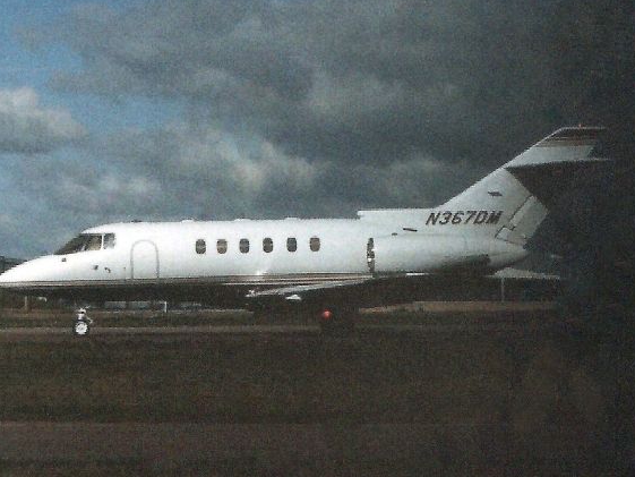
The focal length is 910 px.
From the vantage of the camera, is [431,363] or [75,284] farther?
[75,284]

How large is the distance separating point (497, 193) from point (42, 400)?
56.3 ft

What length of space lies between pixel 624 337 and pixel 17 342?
15489 millimetres

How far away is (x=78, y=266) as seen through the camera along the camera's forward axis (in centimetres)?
2762

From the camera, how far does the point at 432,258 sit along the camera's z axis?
26.1 meters

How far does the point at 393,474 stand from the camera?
318 inches

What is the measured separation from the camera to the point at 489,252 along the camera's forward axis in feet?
87.2

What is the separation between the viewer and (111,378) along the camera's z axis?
16.1 metres

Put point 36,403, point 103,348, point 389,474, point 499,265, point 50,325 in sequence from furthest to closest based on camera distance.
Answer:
point 50,325 > point 499,265 > point 103,348 > point 36,403 > point 389,474

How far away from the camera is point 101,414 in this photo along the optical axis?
12.0 metres

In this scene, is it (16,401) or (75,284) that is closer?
(16,401)

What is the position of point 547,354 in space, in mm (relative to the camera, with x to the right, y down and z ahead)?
(4514, 2268, 17898)

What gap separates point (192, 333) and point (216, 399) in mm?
15414

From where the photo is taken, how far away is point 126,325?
3488cm

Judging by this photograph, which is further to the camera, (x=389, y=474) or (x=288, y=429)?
(x=288, y=429)

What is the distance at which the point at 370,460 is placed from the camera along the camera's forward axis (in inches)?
340

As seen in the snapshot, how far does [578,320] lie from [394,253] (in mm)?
9919

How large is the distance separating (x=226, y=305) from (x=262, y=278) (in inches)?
65.4

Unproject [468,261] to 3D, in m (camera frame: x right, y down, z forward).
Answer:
(4.35, 0.65, 26.27)

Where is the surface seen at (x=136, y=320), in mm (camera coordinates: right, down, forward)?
(-8032, 3615, 40189)

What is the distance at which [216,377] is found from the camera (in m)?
16.2

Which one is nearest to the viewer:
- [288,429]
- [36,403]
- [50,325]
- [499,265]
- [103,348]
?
[288,429]

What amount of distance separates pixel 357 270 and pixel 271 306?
2774 mm
